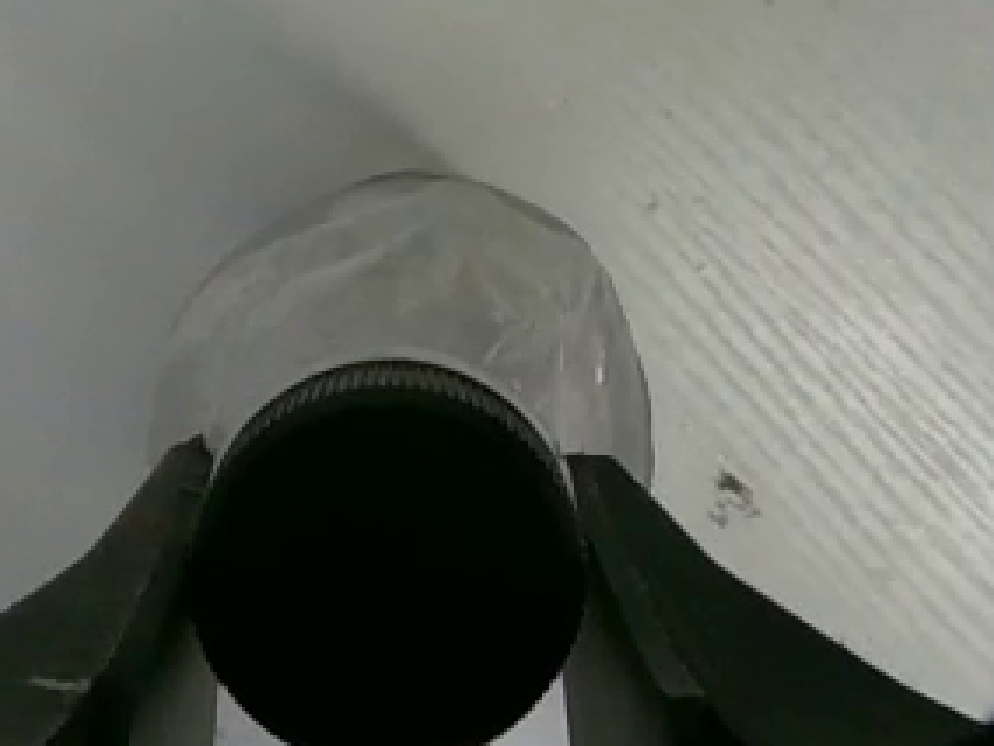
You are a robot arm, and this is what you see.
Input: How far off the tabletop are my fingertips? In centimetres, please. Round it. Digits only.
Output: 10
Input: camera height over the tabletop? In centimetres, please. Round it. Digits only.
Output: 25
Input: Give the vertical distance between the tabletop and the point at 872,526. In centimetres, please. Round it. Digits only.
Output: 0
